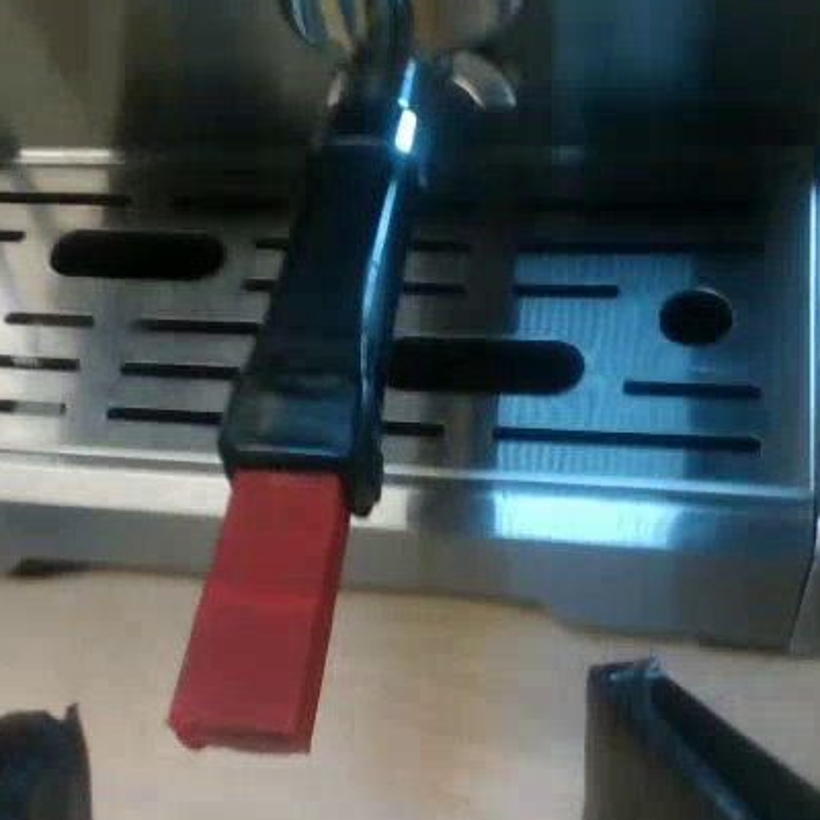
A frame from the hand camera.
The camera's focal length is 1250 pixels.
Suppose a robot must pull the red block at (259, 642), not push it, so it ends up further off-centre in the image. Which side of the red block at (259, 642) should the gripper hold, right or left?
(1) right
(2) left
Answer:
(2)
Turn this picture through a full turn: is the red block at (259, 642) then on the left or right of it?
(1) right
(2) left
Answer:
(2)
